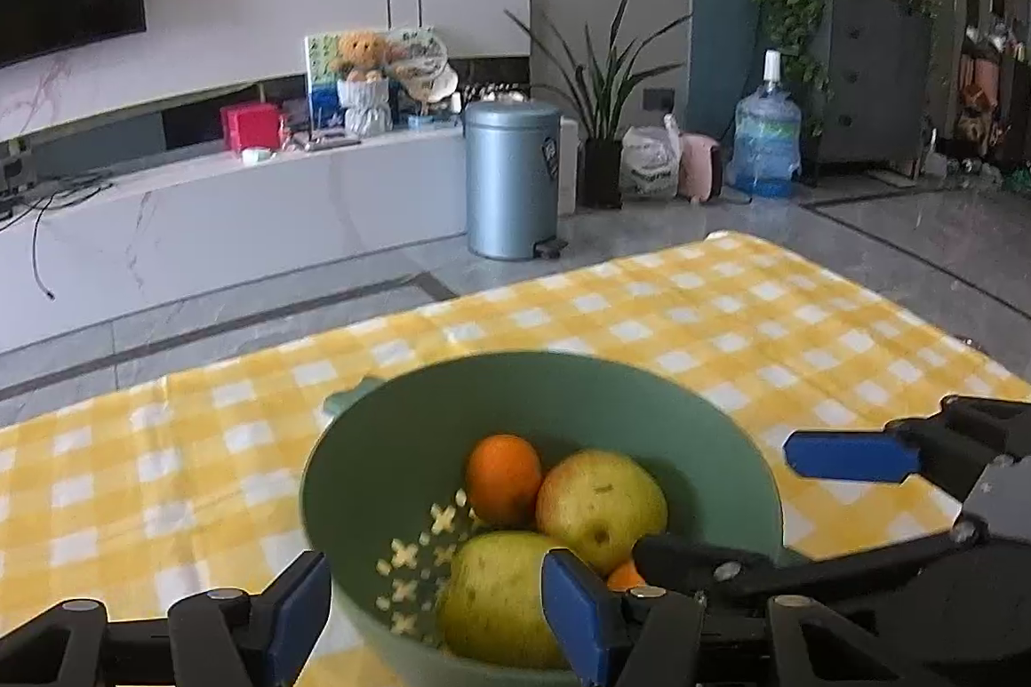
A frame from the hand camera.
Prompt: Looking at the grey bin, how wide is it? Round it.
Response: 23 centimetres

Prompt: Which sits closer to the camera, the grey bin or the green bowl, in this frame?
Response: The green bowl

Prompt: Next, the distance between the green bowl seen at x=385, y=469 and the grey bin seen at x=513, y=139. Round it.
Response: 141 centimetres

